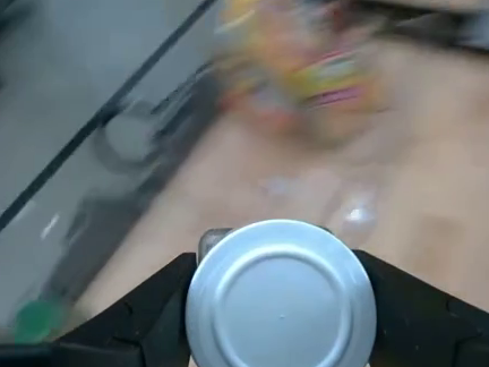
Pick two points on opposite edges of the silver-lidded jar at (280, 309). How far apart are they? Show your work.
Real span ≈ 4.2 cm
Edges: (186, 309), (376, 309)
Span in the image = 376 − 186 = 190 px
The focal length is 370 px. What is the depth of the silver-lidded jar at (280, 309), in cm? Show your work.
Distance = focal length × real span ÷ span in the image = 370 × 4.2 ÷ 190 = 8.2 cm
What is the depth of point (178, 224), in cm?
46.9
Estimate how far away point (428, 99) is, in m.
0.51
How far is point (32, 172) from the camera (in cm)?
168.6
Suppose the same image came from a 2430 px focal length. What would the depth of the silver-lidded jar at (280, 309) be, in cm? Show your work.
Distance = focal length × real span ÷ span in the image = 2430 × 4.2 ÷ 190 = 53.7 cm
